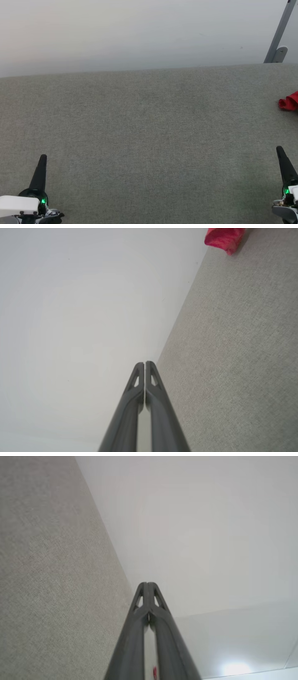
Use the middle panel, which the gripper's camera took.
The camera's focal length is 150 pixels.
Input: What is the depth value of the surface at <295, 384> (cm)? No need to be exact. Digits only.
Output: 13
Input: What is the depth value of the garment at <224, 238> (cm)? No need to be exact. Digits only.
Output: 22
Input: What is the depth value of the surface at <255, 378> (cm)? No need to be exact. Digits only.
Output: 16
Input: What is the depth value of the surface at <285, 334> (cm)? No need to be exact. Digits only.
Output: 14
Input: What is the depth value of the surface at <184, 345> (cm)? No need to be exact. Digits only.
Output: 32
